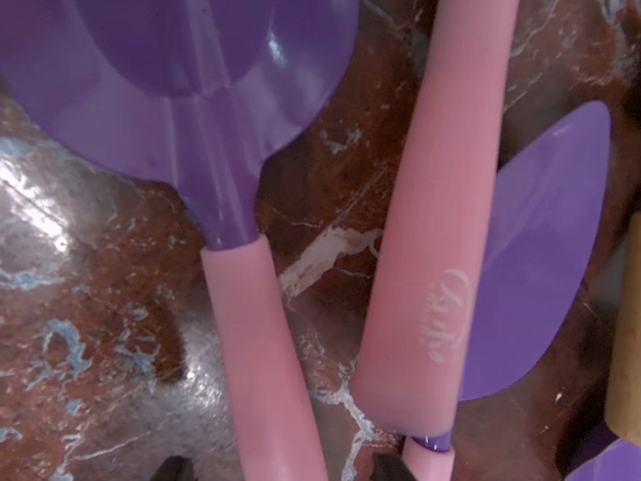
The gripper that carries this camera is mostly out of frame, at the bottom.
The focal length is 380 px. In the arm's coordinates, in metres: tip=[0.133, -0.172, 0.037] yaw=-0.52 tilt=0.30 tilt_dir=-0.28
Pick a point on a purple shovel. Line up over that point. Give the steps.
Purple shovel: pixel (169, 41)
Where the gripper would land: (281, 474)
Gap right in the image ≈ -0.016 m
Gap up in the image ≈ 0.094 m
Image right, in the arm's axes = (cos(yaw), sin(yaw)) = (cos(-0.52), sin(-0.52)) = (0.868, -0.497)
Image up, in the arm's axes = (-sin(yaw), cos(yaw)) = (0.497, 0.868)
Move = gap right × image right + gap up × image up = -0.016 × (0.868, -0.497) + 0.094 × (0.497, 0.868) = (0.033, 0.090) m
Goal = tip + move = (0.133, -0.172) + (0.033, 0.090) = (0.166, -0.082) m
Distance to move = √(0.033² + 0.090²) = 0.096 m
Lined up to begin with (within 0.02 m)? 0.096 ≥ 0.02, so no
